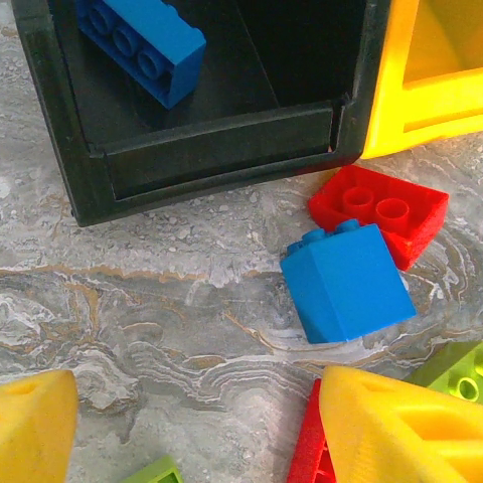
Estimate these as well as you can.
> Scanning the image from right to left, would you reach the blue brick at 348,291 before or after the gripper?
Before.
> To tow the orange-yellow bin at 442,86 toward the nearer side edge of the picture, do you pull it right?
Yes.
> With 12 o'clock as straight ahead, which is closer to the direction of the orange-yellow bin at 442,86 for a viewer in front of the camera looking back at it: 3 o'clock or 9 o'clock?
9 o'clock.
